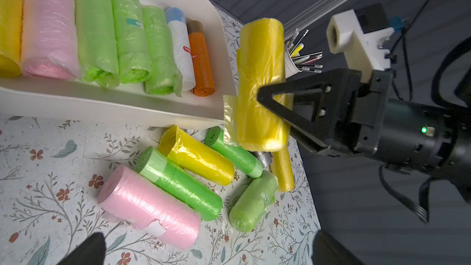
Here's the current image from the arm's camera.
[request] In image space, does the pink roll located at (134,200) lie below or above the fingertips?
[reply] above
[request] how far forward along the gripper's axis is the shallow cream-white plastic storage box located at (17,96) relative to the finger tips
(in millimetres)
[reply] 105 millimetres
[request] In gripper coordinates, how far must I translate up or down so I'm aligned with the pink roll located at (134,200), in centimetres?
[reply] 9.4 centimetres down
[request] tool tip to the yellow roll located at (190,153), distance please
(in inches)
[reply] 9.0 inches
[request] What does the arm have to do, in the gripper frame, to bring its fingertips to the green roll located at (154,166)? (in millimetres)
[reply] 69 millimetres to the left, 86 millimetres down, 162 millimetres forward
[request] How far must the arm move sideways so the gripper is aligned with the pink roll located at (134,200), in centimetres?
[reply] 8.4 centimetres to the left
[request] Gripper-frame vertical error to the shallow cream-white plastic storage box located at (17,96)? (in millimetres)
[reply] 27 millimetres up
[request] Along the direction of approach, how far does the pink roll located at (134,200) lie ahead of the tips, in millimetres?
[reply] 114 millimetres
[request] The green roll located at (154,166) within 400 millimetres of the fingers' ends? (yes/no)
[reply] yes
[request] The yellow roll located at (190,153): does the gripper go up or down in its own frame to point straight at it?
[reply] down
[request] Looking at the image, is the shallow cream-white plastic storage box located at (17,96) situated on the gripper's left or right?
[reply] left
